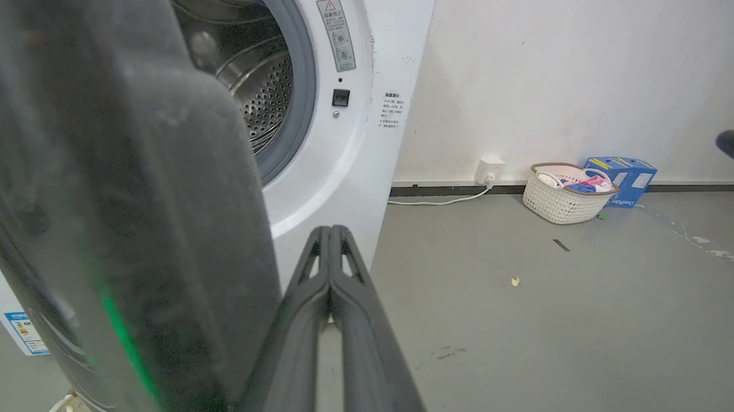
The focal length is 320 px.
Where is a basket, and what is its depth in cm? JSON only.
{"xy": [564, 206], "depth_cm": 112.7}
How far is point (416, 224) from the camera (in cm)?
106.3
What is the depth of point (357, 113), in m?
0.44
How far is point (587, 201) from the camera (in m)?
1.13
